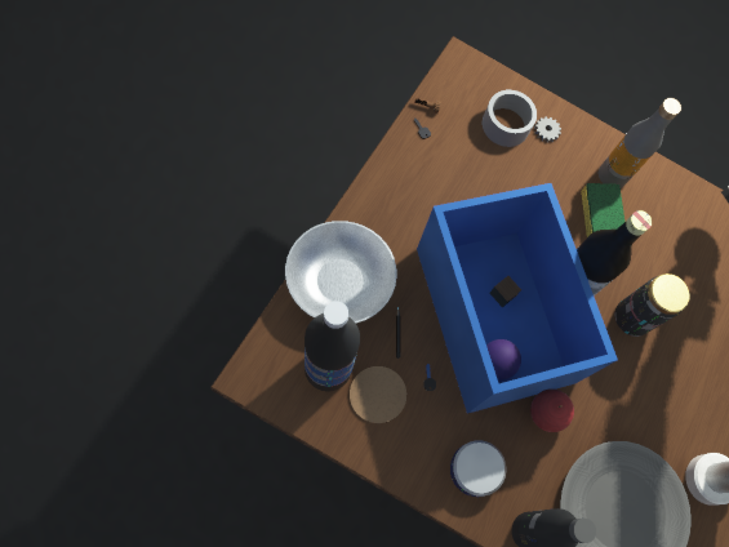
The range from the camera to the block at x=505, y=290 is 116.7 centimeters.
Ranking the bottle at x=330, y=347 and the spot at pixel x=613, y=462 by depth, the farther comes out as the spot at pixel x=613, y=462.
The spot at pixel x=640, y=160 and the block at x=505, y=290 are 34.0 centimeters apart.
